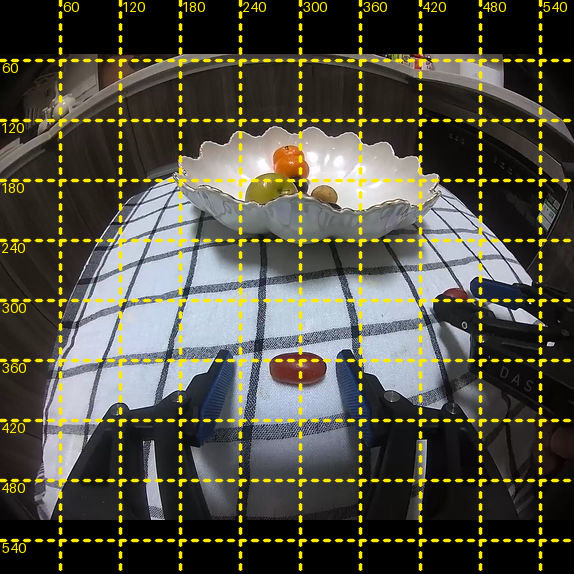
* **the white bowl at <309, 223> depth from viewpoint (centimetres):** 13
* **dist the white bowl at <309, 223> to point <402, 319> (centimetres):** 9
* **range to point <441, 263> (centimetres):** 17
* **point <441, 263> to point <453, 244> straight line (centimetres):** 5
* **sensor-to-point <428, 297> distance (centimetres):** 15
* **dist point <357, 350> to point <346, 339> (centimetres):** 1
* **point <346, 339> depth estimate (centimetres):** 13
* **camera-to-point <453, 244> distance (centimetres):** 19
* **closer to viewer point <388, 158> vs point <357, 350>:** point <357, 350>
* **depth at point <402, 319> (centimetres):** 14
